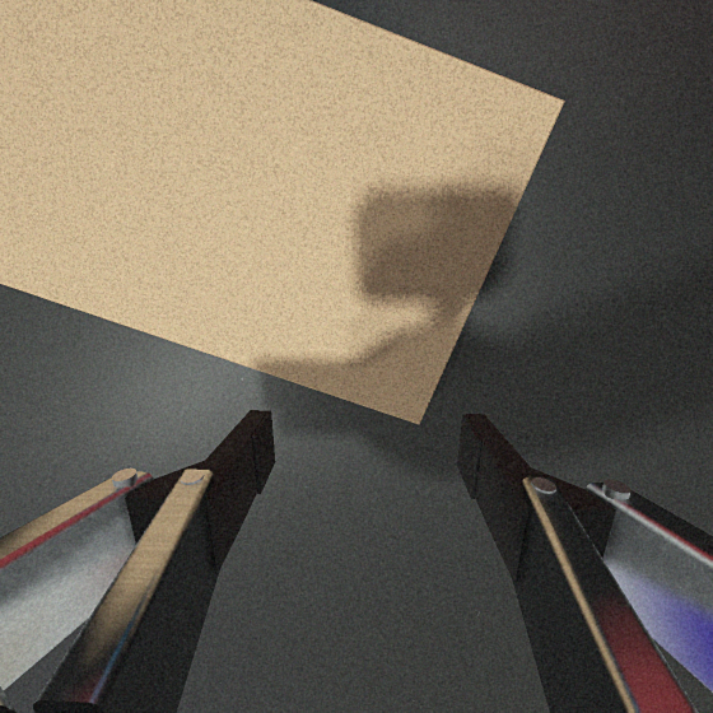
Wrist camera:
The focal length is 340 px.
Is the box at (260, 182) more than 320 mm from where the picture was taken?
nope
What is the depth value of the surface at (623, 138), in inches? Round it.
roughly 6 in
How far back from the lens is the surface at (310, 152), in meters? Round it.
roughly 0.13 m
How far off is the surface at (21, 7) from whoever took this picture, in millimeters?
roughly 120 mm
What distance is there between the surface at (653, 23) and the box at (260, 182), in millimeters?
roughly 163 mm
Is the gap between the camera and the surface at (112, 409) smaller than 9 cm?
nope
